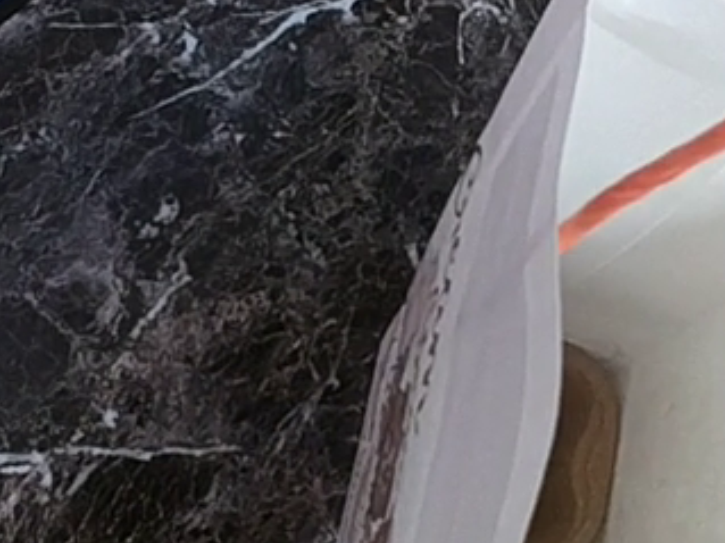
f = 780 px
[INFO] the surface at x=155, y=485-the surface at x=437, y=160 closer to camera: the surface at x=155, y=485
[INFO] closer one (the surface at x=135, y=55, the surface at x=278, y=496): the surface at x=278, y=496
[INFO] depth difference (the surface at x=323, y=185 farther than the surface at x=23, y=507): 8.2 centimeters
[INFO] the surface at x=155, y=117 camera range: 41.0 centimeters
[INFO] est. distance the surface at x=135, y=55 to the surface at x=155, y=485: 23.9 centimeters
